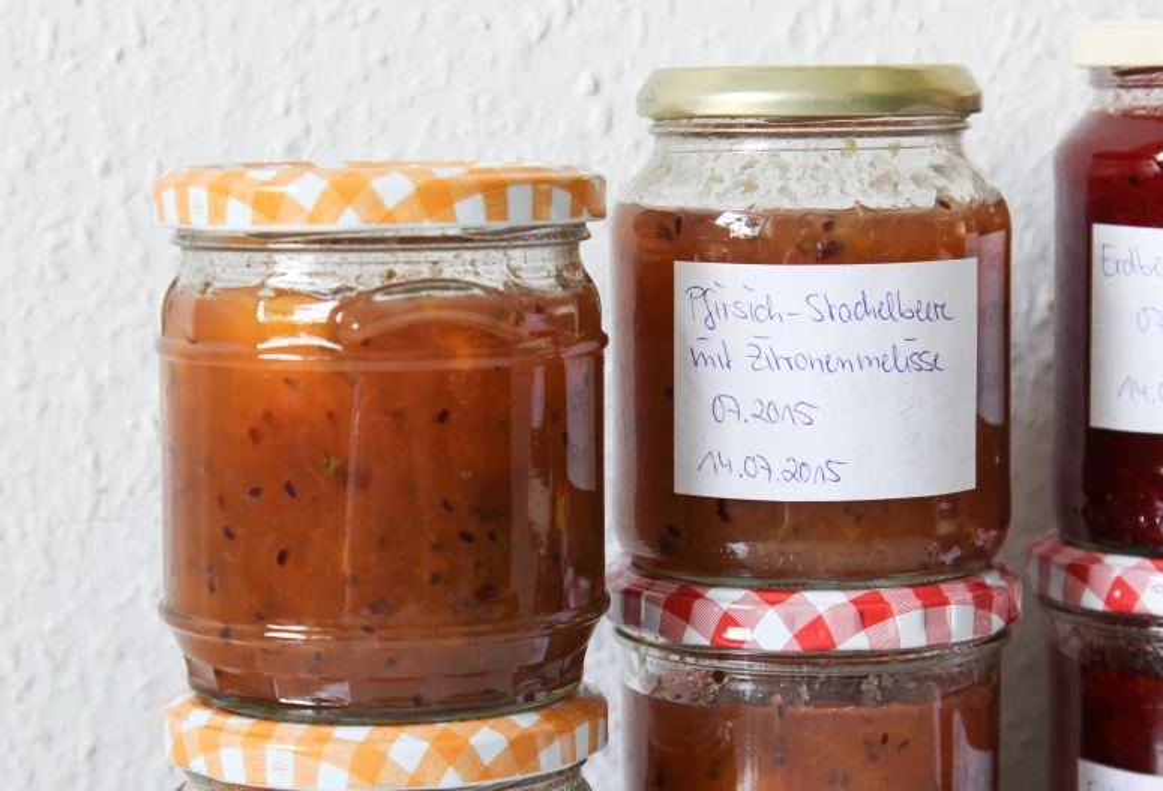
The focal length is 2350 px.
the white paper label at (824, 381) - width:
60 mm
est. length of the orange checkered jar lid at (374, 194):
82 mm
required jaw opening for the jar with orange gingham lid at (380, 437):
81 mm
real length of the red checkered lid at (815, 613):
83 mm
